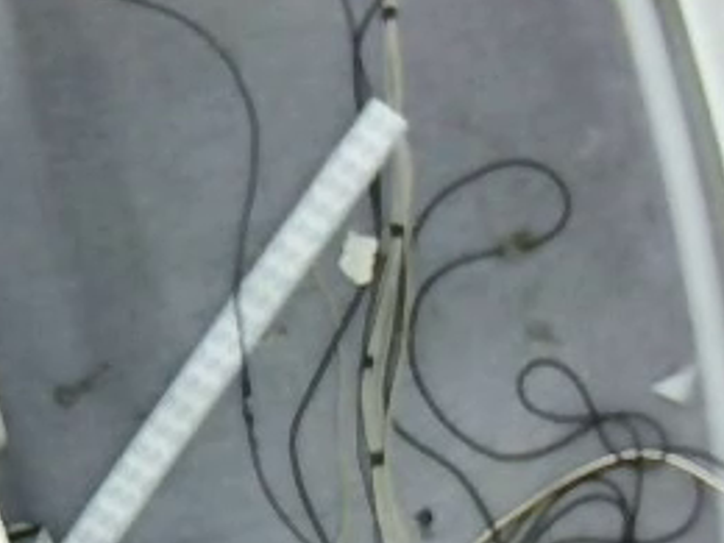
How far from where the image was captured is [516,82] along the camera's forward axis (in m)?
1.466

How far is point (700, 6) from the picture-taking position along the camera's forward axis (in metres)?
1.418

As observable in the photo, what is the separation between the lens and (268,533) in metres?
1.346

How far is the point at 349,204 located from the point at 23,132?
45.2 centimetres

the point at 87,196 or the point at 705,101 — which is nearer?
the point at 87,196

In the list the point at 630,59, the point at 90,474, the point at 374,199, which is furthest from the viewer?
the point at 630,59

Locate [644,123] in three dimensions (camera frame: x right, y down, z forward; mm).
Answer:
(431, -231, 1505)

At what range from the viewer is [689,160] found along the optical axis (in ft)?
4.898

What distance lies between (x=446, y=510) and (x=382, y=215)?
0.421 m

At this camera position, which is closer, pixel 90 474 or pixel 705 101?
pixel 90 474

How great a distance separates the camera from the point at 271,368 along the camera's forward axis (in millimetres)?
1363

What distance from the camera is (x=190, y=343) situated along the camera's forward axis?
1.351 meters

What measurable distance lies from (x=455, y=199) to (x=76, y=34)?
1.872 ft

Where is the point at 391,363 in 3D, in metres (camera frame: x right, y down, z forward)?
(0.041, 0.125, 1.400)

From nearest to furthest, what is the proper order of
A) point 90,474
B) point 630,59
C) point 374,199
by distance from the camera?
point 90,474
point 374,199
point 630,59

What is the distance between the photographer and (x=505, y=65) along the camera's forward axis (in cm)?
146.4

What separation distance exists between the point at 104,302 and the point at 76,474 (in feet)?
0.779

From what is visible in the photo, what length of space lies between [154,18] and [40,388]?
534 millimetres

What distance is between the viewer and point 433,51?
144.2 cm

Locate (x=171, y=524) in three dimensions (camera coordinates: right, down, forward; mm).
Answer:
(-254, 339, 1318)

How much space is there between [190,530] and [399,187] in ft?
1.810

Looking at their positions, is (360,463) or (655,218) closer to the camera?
(360,463)

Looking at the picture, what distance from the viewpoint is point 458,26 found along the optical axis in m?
1.452
